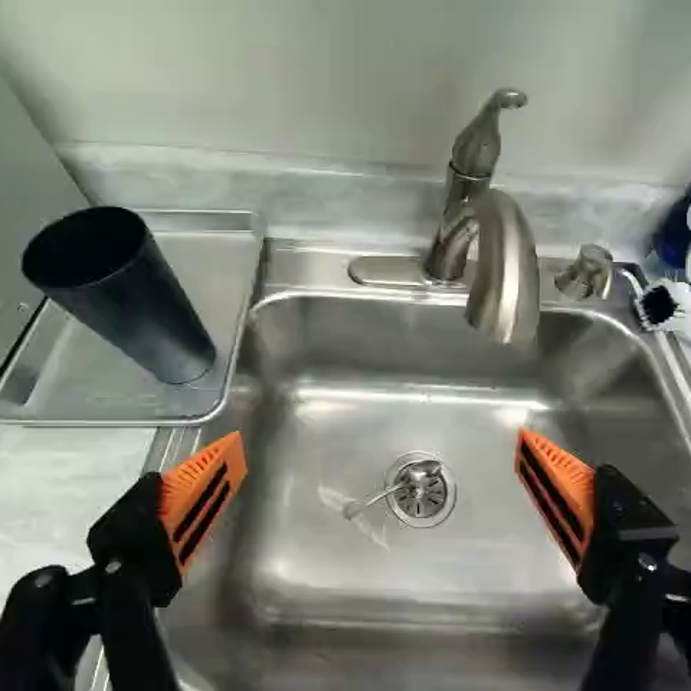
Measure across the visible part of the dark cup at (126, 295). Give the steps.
True size ≈ 8.5 cm
Opposite edges: (98, 333), (160, 252)
Size in pixels = √((160 - 98)² + (333 - 252)²) = 102 px
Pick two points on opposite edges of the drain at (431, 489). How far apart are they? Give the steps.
True size ≈ 9.2 cm
Opposite edges: (398, 489), (455, 489)
Size in pixels = 455 - 398 = 57 px
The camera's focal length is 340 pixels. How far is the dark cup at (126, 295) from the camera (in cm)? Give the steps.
Depth = focal length · true size / size in pixels = 340 · 8.5 / 102 = 28.3 cm
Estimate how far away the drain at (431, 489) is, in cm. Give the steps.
Depth = focal length · true size / size in pixels = 340 · 9.2 / 57 = 54.9 cm
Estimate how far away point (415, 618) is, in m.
0.446
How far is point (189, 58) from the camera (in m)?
0.368
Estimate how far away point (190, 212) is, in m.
0.488
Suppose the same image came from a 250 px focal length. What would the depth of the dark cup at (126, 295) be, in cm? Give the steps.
Depth = focal length · true size / size in pixels = 250 · 8.5 / 102 = 20.8 cm
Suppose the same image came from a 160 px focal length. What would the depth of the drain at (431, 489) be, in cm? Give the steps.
Depth = focal length · true size / size in pixels = 160 · 9.2 / 57 = 25.8 cm
